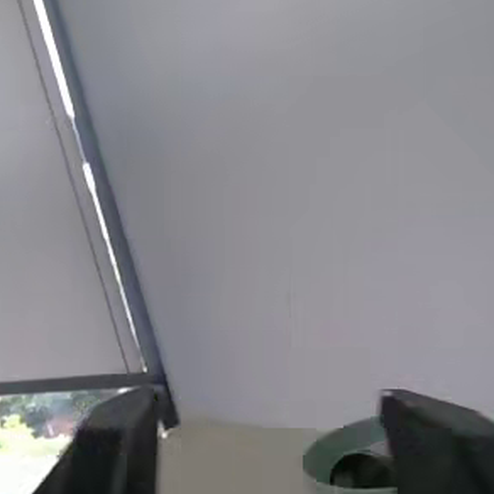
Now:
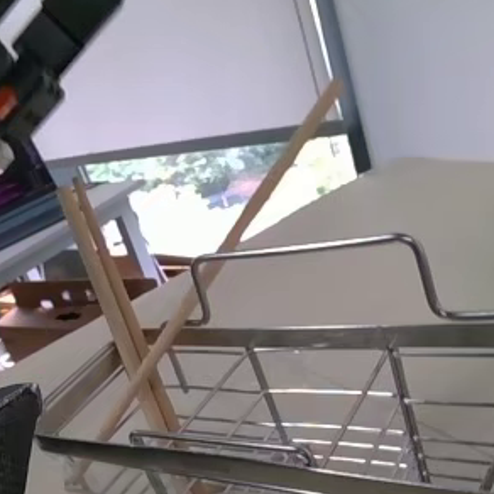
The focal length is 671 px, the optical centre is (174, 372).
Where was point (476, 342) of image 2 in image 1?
out of view
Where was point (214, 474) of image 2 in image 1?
out of view
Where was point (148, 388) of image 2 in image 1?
out of view
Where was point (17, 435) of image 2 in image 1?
on the gripper
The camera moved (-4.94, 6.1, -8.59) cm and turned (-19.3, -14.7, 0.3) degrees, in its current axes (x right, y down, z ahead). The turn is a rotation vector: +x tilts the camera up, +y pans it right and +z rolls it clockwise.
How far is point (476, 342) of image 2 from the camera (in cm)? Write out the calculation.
Match in image 1: out of view, so can't triangulate
Depth: about 24.6 cm
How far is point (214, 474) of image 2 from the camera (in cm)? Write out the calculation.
Match in image 1: out of view, so can't triangulate
Depth: about 22.5 cm
